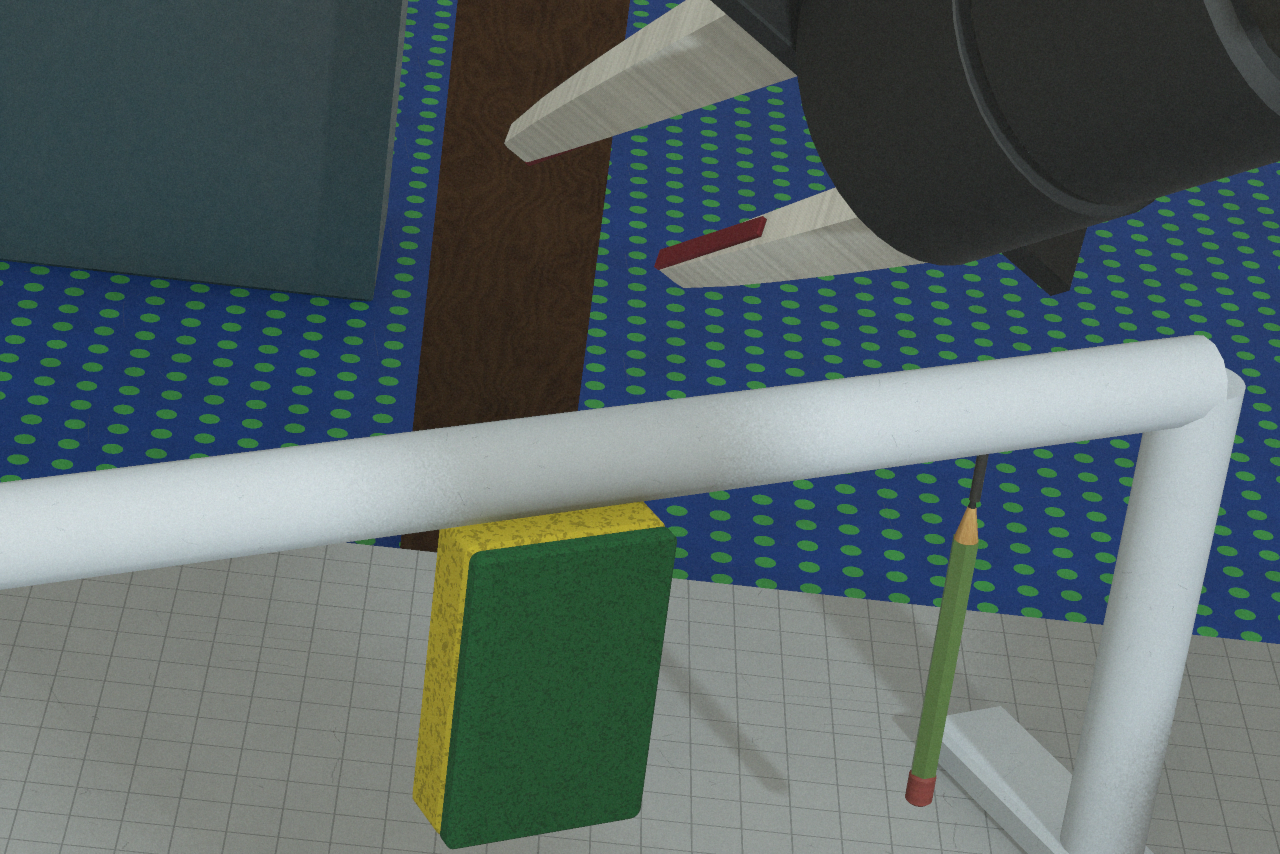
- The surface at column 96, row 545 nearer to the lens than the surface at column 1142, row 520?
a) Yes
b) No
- a) Yes
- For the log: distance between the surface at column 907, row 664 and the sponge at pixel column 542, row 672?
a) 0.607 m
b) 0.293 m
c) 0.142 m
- b) 0.293 m
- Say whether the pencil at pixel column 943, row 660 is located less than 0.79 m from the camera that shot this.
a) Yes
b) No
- b) No
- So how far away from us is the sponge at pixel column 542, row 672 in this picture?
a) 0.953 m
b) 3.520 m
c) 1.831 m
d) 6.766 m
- a) 0.953 m
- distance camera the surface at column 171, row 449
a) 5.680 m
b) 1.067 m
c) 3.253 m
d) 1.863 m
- c) 3.253 m
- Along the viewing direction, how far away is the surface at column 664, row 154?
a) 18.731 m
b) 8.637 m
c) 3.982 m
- c) 3.982 m
